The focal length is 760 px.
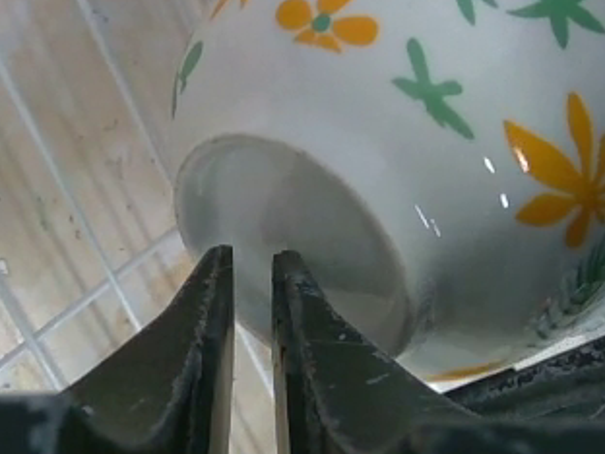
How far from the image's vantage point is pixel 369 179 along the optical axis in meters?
0.124

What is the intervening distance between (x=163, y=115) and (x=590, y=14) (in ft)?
0.510

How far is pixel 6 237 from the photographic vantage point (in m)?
0.215

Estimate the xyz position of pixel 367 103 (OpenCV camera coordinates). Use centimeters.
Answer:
(1.1, -2.0, 12.5)

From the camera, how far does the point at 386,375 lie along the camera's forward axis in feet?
0.292

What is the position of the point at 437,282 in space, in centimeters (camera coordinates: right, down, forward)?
(2.2, 0.9, 12.7)

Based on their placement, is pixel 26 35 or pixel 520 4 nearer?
pixel 520 4

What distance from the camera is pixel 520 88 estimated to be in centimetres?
12.2

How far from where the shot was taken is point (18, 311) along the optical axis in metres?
0.219

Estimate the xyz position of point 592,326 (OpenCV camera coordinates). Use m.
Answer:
(0.055, 0.019, 0.149)

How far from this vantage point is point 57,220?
22.6 centimetres

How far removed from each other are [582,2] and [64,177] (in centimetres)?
15.8

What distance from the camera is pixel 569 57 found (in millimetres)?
124

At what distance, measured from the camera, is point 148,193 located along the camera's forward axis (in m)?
0.247

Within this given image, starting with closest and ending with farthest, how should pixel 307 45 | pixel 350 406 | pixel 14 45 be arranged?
pixel 350 406 → pixel 307 45 → pixel 14 45

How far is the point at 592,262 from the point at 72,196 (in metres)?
0.153

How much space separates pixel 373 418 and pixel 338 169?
5.8 cm

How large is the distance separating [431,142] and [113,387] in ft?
0.212

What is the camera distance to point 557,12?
0.407ft

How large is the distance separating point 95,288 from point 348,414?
0.175 m

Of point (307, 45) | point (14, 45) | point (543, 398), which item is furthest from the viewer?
point (14, 45)

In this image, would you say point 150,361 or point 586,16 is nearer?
point 150,361

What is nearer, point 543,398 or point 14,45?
point 543,398
